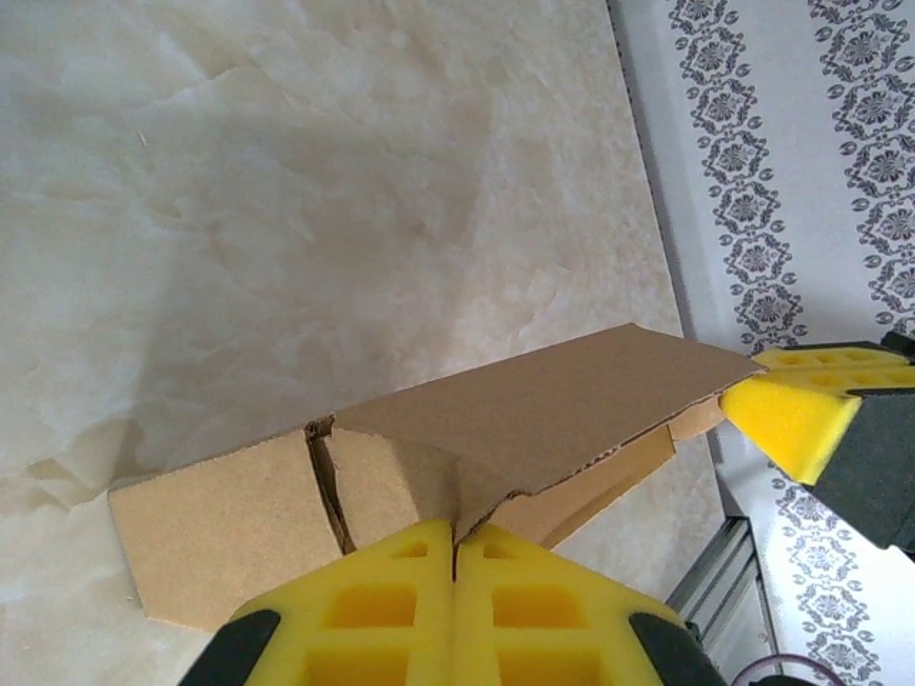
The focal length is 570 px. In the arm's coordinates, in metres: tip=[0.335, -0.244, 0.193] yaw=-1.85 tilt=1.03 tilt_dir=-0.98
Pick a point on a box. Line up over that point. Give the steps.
Box: pixel (529, 442)
Spot straight below the gripper: (129, 520)
Offset right in the picture ≈ 0.020 m
Offset up in the picture ≈ 0.019 m
Picture right, in the arm's axes = (cos(yaw), sin(yaw)) = (cos(-1.85), sin(-1.85)) = (-0.276, -0.961)
Picture up, in the arm's axes = (-sin(yaw), cos(yaw)) = (0.961, -0.276)
Move = offset right * picture right + offset up * picture up = 0.020 * (-0.276, -0.961) + 0.019 * (0.961, -0.276) = (0.013, -0.024) m
Target = tip + move = (0.335, -0.244) + (0.013, -0.024) = (0.348, -0.268) m
Length of the move = sqrt(0.013^2 + (-0.024)^2) = 0.027 m
Lined up already (within 0.02 m)? 0.027 >= 0.02, so no
